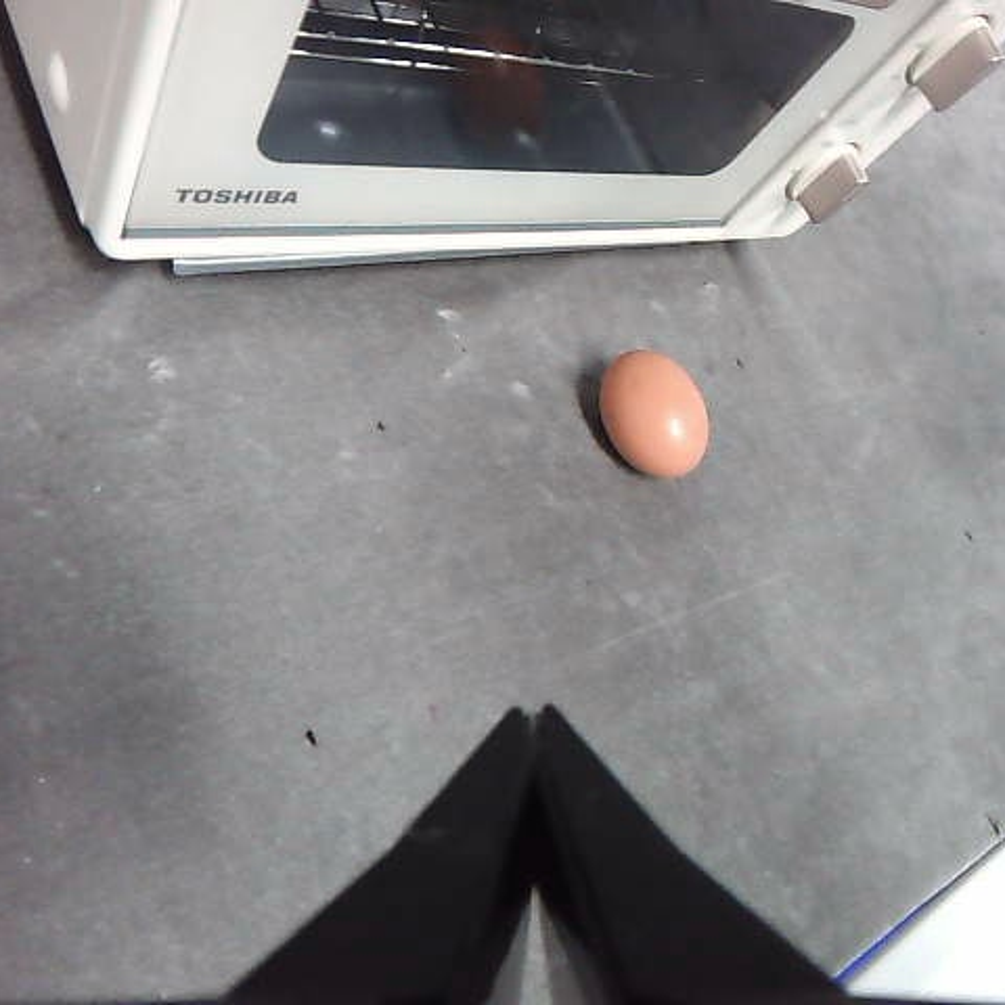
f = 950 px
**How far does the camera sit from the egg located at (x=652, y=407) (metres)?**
0.405 m

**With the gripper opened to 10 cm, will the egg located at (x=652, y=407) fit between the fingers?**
yep

